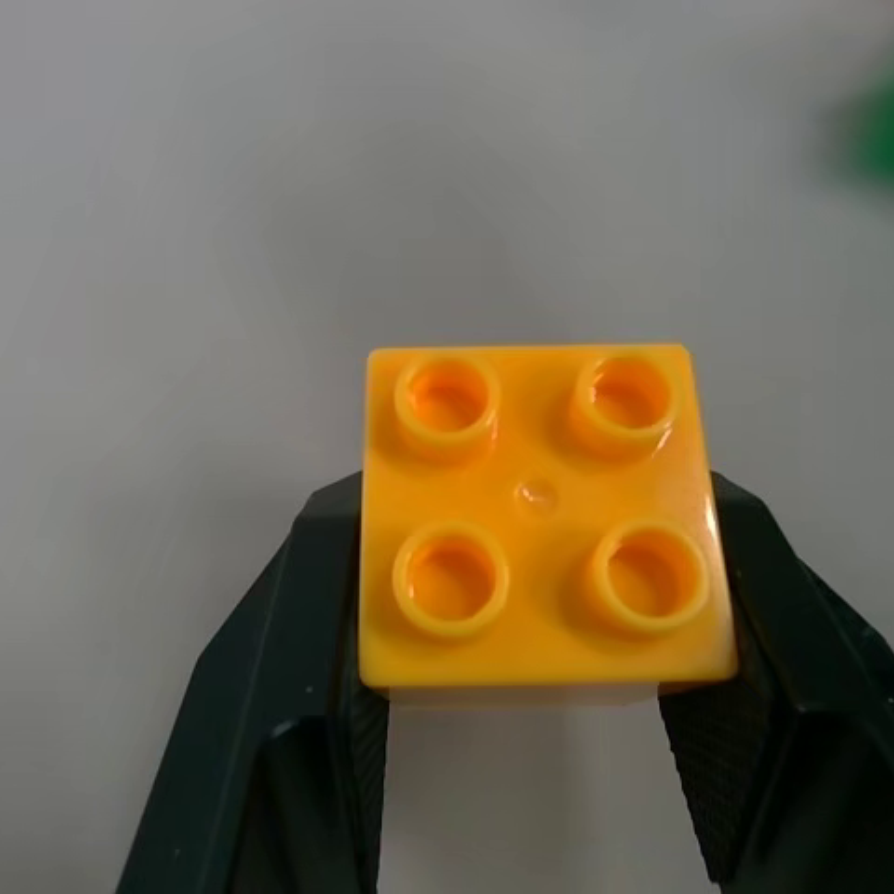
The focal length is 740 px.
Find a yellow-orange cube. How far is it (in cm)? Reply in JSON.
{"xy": [539, 518], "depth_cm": 7.1}
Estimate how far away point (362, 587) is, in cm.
6.9
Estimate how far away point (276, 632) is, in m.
0.065
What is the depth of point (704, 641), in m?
0.066
